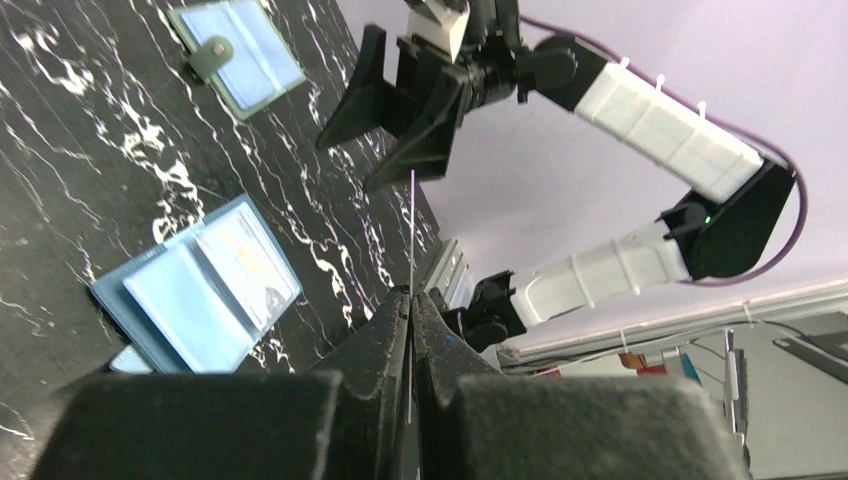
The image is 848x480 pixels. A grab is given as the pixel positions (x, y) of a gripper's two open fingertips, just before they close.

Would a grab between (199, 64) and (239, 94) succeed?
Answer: No

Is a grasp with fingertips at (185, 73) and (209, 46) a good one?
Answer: Yes

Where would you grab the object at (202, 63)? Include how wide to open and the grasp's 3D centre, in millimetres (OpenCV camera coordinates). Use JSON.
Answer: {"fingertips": [[178, 47], [221, 77]], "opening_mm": 43, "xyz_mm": [-185, -155, 368]}

